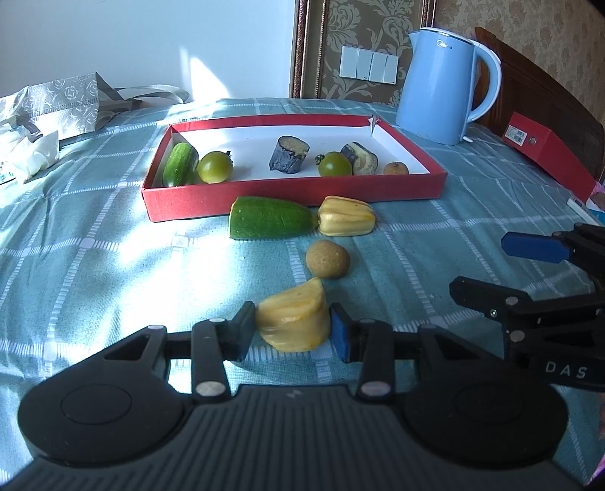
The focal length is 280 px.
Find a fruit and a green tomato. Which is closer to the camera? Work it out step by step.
Fruit: at (255, 217), depth ≈ 20.7 cm
Green tomato: at (215, 167), depth ≈ 26.0 cm
Compare the depths: 20.7 < 26.0
Closer: fruit
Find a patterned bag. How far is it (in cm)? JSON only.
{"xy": [72, 106], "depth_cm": 36.9}
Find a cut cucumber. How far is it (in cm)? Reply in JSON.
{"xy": [179, 171], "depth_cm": 24.7}
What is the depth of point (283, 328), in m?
0.134
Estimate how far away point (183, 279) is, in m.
0.189
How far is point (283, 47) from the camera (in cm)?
62.8
